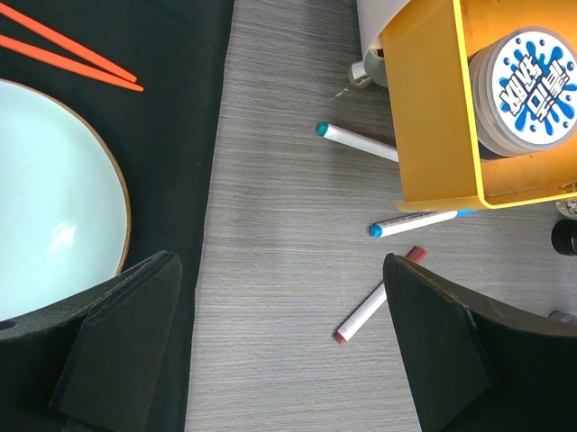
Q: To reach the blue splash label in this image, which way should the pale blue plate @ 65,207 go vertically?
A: Up
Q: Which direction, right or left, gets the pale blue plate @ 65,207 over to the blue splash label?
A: Right
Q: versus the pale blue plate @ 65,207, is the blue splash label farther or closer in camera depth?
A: Closer
